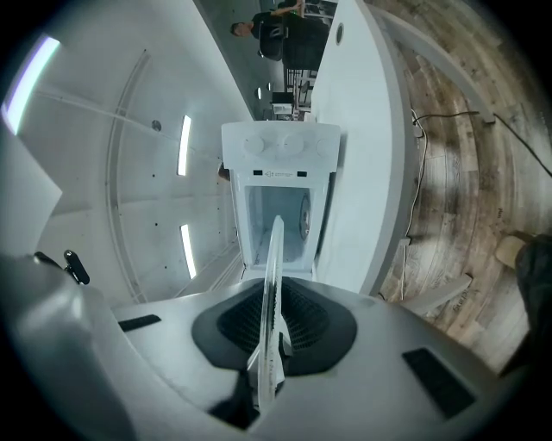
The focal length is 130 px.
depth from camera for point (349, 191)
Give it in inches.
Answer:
Point (349, 191) sits 9.0 inches from the camera.
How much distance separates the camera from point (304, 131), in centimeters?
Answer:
The estimated depth of point (304, 131) from the camera is 21.5 centimeters.
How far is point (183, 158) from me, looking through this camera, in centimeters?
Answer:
Point (183, 158) has a depth from the camera of 211.3 centimeters.
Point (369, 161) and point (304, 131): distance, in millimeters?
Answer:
The distance from point (369, 161) to point (304, 131) is 128 millimeters.
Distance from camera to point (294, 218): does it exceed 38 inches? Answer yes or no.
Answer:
No.
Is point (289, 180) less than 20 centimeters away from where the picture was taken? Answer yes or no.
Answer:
No.
